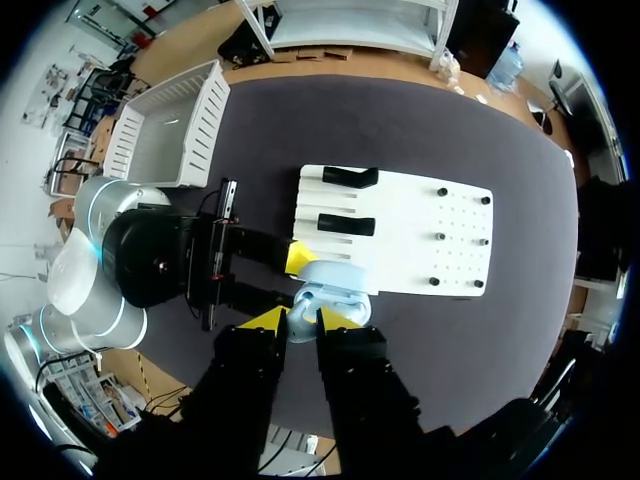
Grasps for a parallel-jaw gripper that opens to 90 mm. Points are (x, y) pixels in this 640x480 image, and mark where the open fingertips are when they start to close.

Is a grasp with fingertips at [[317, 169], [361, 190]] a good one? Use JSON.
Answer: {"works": false, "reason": "finger_hits_object"}

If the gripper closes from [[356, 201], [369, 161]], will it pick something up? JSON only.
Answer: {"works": true}

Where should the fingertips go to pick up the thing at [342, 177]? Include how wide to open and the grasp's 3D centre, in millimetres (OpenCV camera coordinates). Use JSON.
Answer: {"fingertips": [[348, 195], [351, 165]], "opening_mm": 42, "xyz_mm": [55, -69, 264]}

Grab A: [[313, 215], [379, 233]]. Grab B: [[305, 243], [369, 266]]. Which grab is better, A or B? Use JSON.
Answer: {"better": "A", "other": "misses"}

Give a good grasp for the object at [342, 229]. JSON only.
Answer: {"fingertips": [[343, 242], [347, 209]]}

